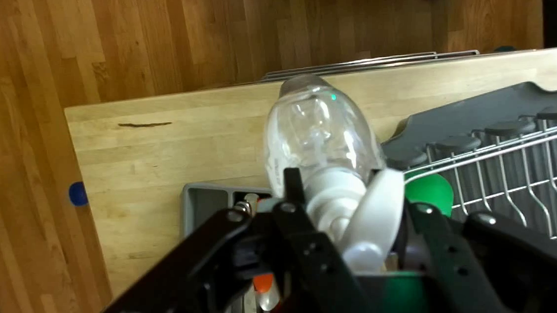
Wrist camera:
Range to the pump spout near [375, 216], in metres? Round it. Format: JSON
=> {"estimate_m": 0.13}
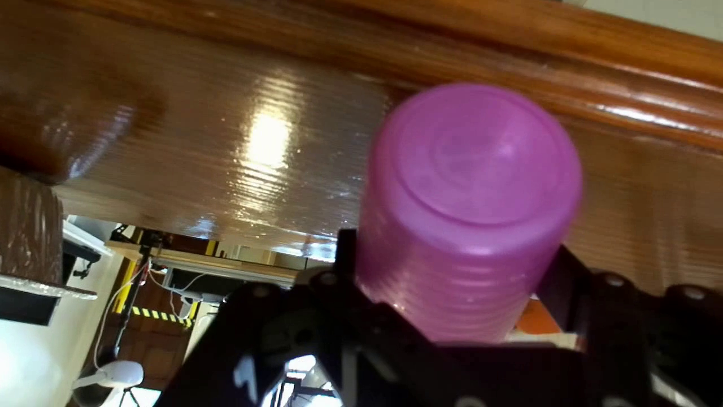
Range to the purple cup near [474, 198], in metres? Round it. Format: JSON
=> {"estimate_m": 0.12}
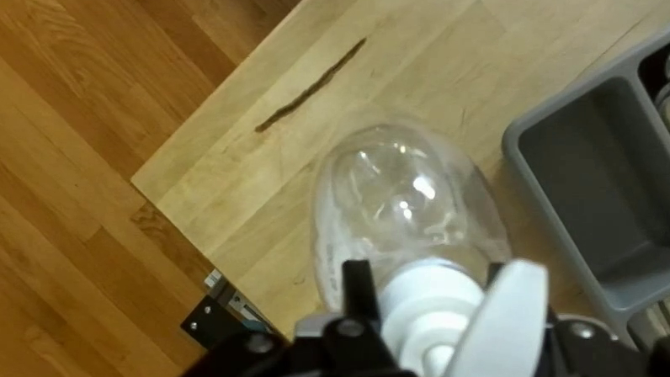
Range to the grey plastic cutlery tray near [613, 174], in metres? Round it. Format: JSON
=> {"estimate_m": 0.36}
